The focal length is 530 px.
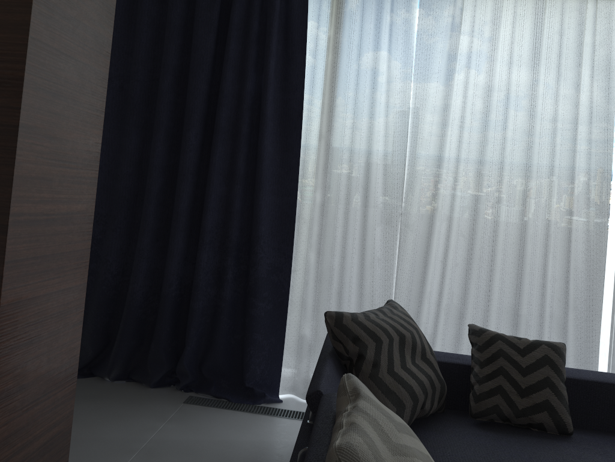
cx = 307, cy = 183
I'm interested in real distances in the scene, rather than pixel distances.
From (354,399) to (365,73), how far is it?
215cm

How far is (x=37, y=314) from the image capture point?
164 cm

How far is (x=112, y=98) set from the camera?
318 cm

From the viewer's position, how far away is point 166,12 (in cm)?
319

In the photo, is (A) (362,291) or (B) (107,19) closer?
(B) (107,19)

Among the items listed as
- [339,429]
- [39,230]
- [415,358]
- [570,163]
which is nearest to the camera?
[339,429]

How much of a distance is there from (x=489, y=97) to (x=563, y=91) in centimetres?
42

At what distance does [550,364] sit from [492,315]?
747mm

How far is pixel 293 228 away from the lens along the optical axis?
3.04m

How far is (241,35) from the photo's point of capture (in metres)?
3.11

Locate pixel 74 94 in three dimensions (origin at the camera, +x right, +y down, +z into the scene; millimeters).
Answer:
(-761, -290, 1735)

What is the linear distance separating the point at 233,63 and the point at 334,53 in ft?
1.92

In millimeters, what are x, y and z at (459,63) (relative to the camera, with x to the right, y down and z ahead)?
(874, -691, 3057)

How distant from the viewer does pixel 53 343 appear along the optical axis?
1.74m

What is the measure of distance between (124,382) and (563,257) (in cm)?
257

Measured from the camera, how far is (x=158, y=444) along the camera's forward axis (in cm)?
238

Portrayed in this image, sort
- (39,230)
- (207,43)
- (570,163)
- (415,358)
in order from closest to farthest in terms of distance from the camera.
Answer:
(39,230) < (415,358) < (570,163) < (207,43)

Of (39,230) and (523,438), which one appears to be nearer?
(39,230)

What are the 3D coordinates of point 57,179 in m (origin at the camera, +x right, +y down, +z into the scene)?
(-0.79, -0.01, 1.68)

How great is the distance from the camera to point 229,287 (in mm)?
3050

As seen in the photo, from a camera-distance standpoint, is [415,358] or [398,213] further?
[398,213]

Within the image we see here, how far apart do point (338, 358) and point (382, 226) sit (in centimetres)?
114

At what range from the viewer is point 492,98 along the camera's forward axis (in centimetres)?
296
